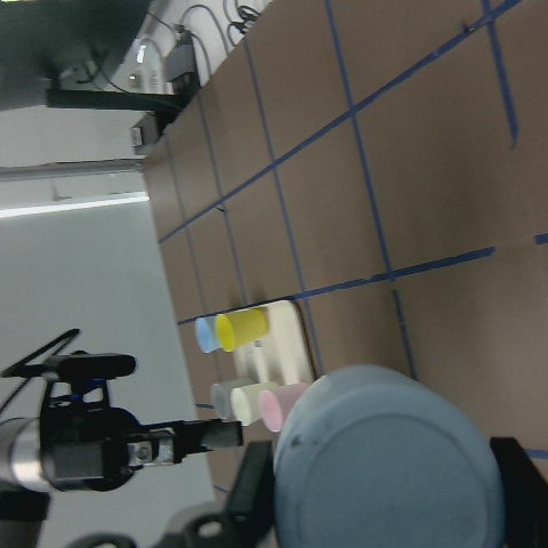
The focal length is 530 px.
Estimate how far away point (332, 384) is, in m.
0.153
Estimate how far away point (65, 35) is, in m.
1.149
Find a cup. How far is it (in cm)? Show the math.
Position in the image: (243, 399)
Opposite edges: (251, 385), (258, 417)
Size in pixels = sqrt((258 - 251)**2 + (417 - 385)**2) = 33 px
Real size ~ 6.4 cm
Depth = focal length * real size / size in pixels = 530 * 6.4 / 33 = 102.8 cm
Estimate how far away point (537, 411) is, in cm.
60.1
